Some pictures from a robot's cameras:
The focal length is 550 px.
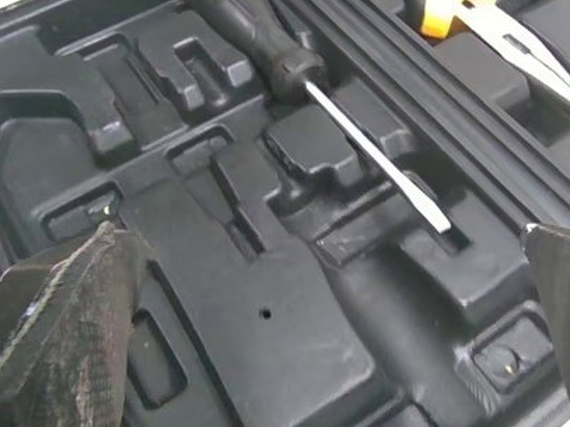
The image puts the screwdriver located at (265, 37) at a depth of 8.2 in.
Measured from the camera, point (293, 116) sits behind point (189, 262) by 1.0 in.
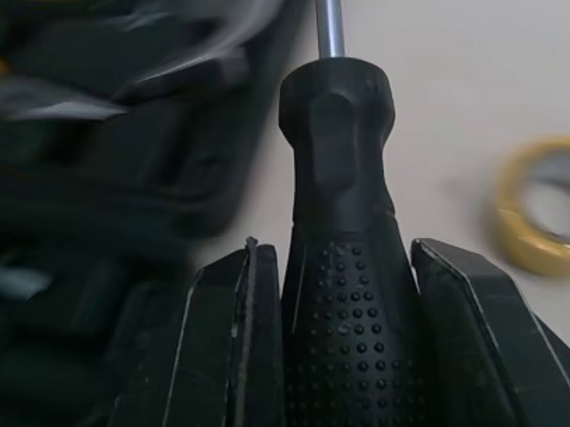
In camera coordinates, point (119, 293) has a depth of 7.3 in.
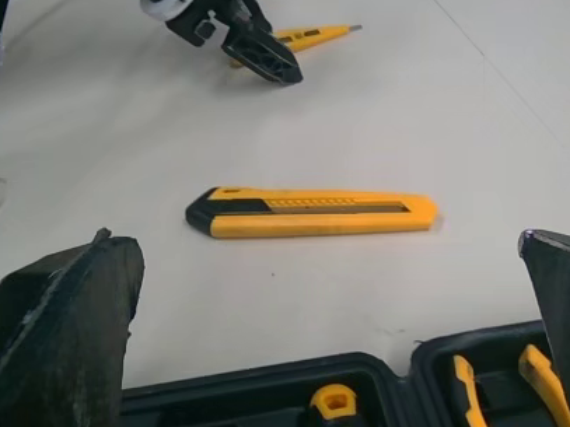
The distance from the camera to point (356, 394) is 9.0 in.
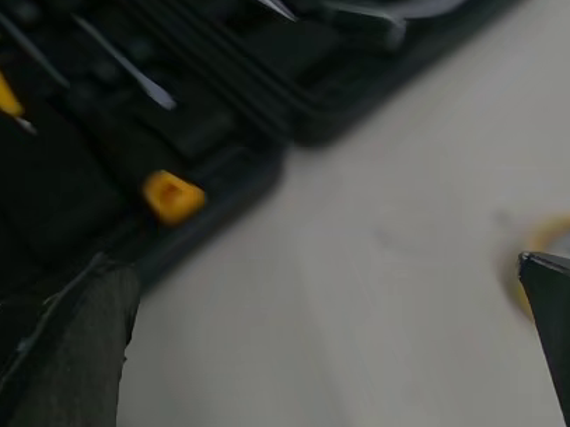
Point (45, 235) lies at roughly 8.2 in from the camera.
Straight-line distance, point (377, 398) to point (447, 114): 5.2 in.
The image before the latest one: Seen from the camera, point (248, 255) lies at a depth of 11.8 in.
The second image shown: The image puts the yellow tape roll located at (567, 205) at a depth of 7.3 in.
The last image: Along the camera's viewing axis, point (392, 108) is 9.8 in out.
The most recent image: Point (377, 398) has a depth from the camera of 7.4 in.
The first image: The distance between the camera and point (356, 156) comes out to 7.2 in.
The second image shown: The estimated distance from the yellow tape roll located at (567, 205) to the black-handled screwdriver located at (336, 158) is 5.1 in.
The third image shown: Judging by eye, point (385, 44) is 18.0 in from the camera.
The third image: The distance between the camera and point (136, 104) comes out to 15.7 in.
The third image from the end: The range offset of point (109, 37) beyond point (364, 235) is 5.9 in.
